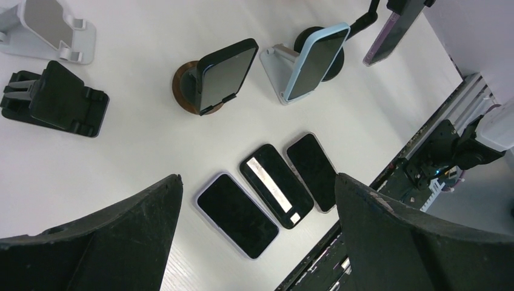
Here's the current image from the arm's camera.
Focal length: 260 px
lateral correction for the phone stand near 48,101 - left
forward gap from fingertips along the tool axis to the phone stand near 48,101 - 0.15 m
